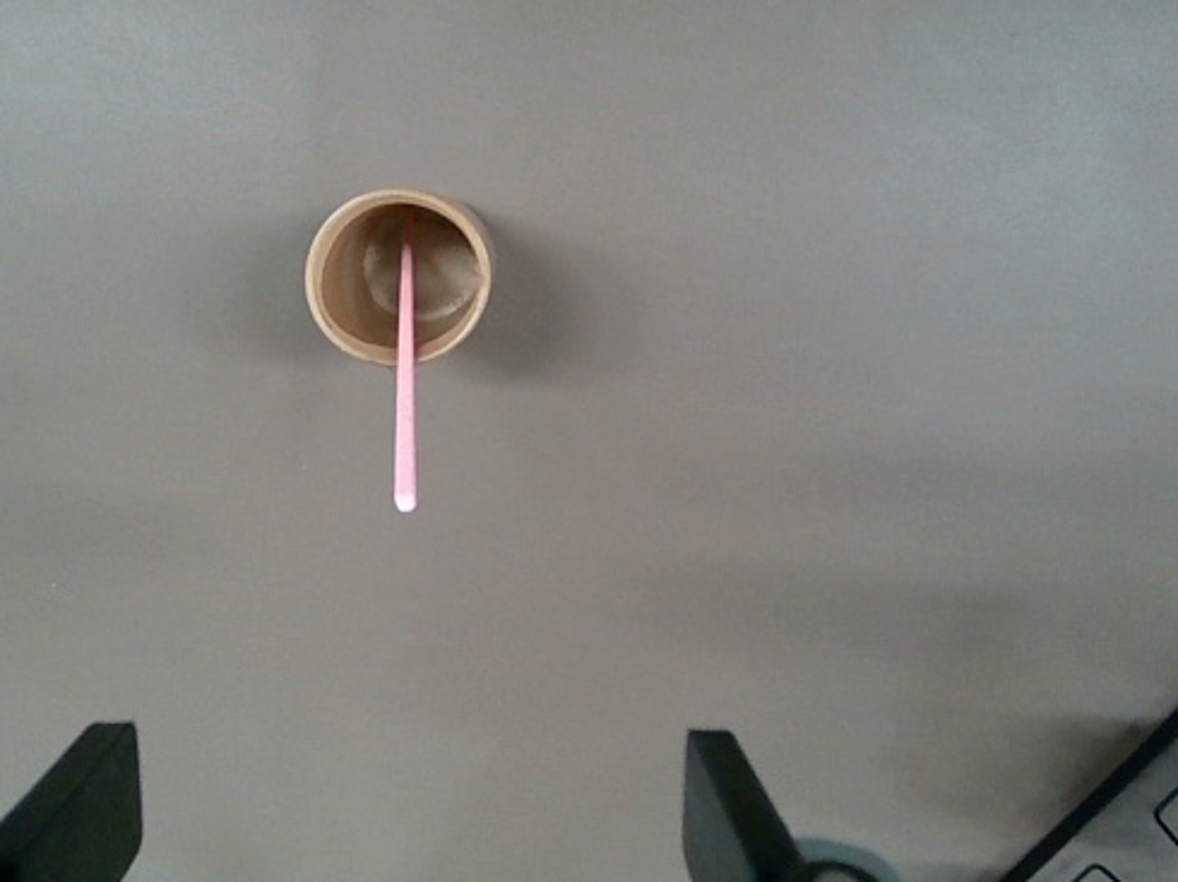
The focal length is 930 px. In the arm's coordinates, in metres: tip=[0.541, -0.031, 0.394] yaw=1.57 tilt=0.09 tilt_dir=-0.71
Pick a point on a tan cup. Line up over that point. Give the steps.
Tan cup: at (366, 287)
Where the gripper would land: (498, 388)
Gap right in the image ≈ -0.072 m
Gap up in the image ≈ 0.062 m
Image right, in the arm's axes = (cos(yaw), sin(yaw)) = (cos(1.57), sin(1.57)) = (0.001, 1.000)
Image up, in the arm's axes = (-sin(yaw), cos(yaw)) = (-1.000, 0.001)
Move = gap right × image right + gap up × image up = -0.072 × (0.001, 1.000) + 0.062 × (-1.000, 0.001) = (-0.062, -0.072) m
Goal = tip + move = (0.541, -0.031) + (-0.062, -0.072) = (0.479, -0.103) m
Distance to move = √((-0.062)² + (-0.072)²) = 0.095 m
Lined up already (within 0.02 m)? 0.095 ≥ 0.02, so no
